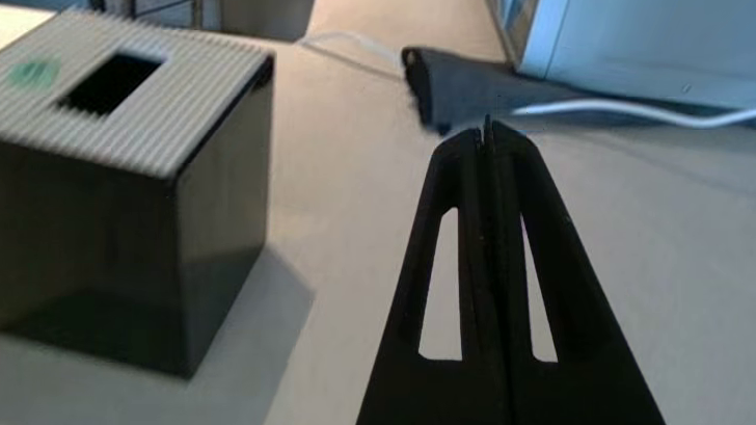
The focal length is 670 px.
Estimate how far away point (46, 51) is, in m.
0.352
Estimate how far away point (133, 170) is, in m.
0.291
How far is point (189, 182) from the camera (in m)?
0.307
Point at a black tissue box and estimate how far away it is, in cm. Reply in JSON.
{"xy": [91, 143], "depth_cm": 30.0}
